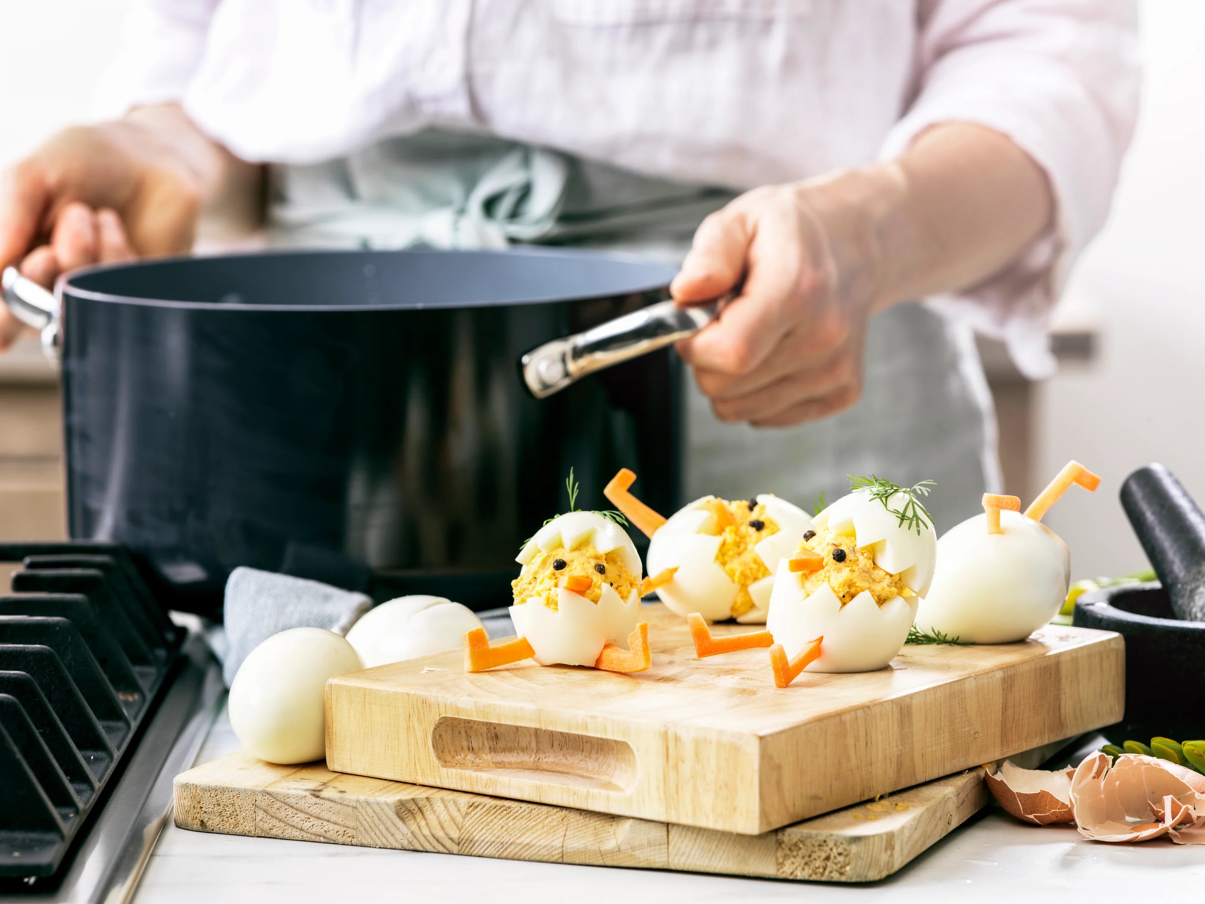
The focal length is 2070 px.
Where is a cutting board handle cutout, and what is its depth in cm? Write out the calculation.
Pixel: (535, 754)
Opposite edges: (431, 738), (634, 769)
Apparent size = sqrt((634 - 431)^2 + (769 - 738)^2) = 205 px
True size: about 8.5 cm
Distance = focal length * true size / apparent size = 2070 * 8.5 / 205 = 85.8 cm
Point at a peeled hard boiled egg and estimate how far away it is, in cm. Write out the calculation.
Pixel: (1003, 568)
Opposite edges: (947, 635), (1087, 469)
Apparent size = sqrt((1087 - 947)^2 + (635 - 469)^2) = 217 px
True size: about 9.7 cm
Distance = focal length * true size / apparent size = 2070 * 9.7 / 217 = 92.5 cm
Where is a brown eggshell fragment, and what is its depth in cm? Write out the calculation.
Pixel: (1033, 793)
Opposite edges: (983, 777), (1074, 810)
Apparent size = sqrt((1074 - 983)^2 + (810 - 777)^2) = 97 px
True size: about 4.0 cm
Distance = focal length * true size / apparent size = 2070 * 4.0 / 97 = 85.4 cm
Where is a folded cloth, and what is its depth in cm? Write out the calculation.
Pixel: (280, 610)
Opposite edges: (224, 622), (367, 596)
Apparent size = sqrt((367 - 224)^2 + (622 - 596)^2) = 145 px
True size: about 7.2 cm
Distance = focal length * true size / apparent size = 2070 * 7.2 / 145 = 102.8 cm
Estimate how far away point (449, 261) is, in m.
1.323
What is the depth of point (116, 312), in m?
1.086
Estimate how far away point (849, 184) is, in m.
1.299
